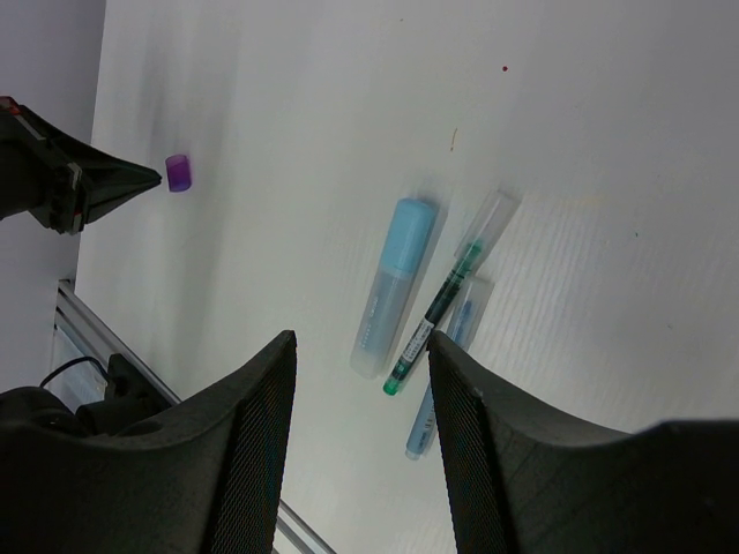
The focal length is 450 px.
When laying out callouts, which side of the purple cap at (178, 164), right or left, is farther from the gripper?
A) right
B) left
B) left
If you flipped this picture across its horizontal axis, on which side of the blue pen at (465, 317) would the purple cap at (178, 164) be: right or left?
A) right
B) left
B) left
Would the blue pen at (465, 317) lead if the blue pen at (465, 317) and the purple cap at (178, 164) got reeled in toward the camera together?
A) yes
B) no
A) yes
